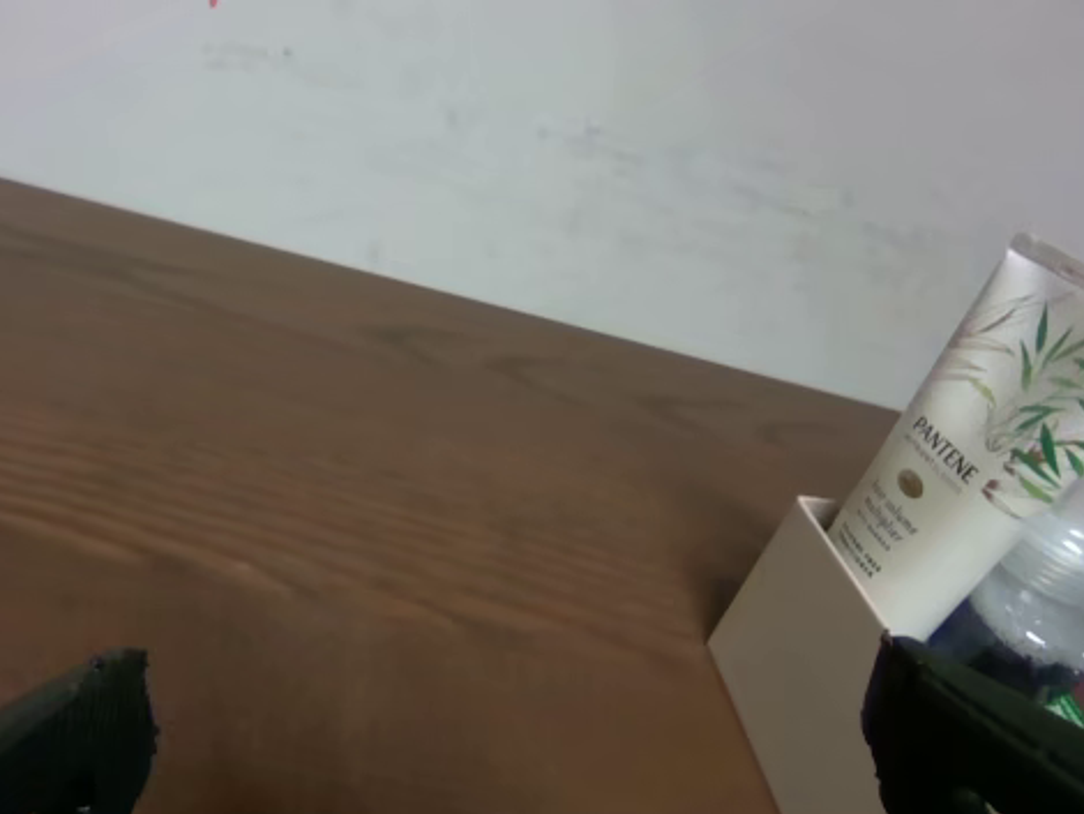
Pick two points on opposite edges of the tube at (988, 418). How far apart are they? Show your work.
Physical size ≈ 5.6 cm
Edges: (934, 365), (1064, 493)
Size in pixels = √((1064 - 934)² + (493 - 365)²) = 182 px
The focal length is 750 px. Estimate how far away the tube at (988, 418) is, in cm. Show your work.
Depth = focal length × physical size / size in pixels = 750 × 5.6 / 182 = 23.1 cm
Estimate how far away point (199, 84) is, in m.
0.532
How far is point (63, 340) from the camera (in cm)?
41.9
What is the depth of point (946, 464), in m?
0.245
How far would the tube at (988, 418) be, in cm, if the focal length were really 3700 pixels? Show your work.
Depth = focal length × physical size / size in pixels = 3700 × 5.6 / 182 = 113.8 cm
